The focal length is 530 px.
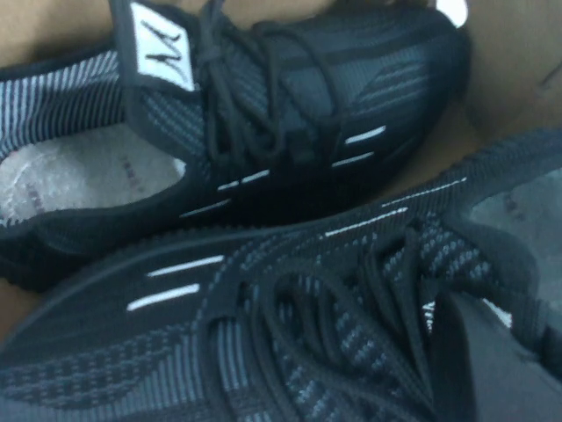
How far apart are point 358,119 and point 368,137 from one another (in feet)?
0.04

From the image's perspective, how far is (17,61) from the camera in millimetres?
234

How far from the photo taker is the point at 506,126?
11.58 inches

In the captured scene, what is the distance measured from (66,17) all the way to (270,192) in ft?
0.38

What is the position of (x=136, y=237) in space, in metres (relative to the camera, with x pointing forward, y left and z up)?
(0.236, 0.063, -0.009)

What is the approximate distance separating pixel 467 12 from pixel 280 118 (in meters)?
0.13

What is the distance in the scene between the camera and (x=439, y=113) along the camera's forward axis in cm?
30.1

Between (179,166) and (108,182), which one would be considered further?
(108,182)

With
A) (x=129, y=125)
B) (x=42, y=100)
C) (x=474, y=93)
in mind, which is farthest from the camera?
(x=474, y=93)

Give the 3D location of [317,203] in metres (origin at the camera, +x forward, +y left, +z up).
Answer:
(0.284, -0.021, 0.008)

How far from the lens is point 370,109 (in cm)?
26.3

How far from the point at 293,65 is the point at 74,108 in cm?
10.6

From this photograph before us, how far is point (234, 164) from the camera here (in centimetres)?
22.4

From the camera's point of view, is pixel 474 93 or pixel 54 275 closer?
pixel 54 275

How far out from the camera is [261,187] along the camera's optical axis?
0.811 feet

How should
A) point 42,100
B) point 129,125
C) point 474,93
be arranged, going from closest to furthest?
1. point 129,125
2. point 42,100
3. point 474,93

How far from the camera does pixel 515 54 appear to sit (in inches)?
10.50

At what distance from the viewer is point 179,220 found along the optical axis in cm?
23.9

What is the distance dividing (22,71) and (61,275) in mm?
93

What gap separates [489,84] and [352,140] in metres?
0.09

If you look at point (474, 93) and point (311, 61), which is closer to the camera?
point (311, 61)

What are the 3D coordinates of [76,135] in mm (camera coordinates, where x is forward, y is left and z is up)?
(270, 102, 42)

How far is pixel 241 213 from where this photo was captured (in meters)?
0.26
